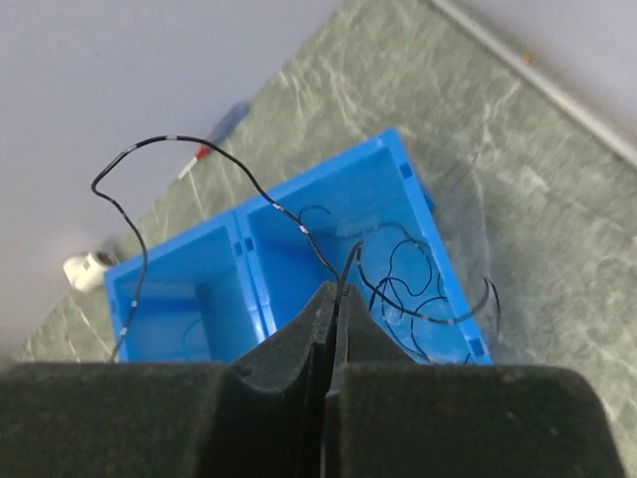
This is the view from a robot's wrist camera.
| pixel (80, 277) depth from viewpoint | 0.553 m |
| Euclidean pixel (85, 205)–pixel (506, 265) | 0.462 m |
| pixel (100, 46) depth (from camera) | 0.392 m |
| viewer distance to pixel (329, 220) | 0.430 m |
